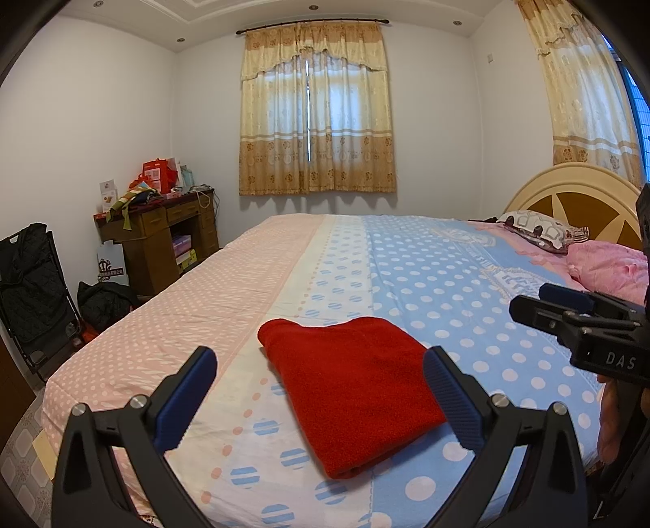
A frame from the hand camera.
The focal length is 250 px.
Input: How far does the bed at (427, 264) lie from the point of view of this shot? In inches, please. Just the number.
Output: 29.0
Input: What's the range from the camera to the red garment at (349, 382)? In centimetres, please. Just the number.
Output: 25.4
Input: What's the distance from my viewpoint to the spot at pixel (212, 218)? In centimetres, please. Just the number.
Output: 236.8
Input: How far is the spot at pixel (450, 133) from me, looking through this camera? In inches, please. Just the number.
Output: 73.6
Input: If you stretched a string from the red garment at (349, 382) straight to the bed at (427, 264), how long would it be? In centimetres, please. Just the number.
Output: 59.5
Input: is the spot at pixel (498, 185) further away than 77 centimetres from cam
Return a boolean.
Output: true
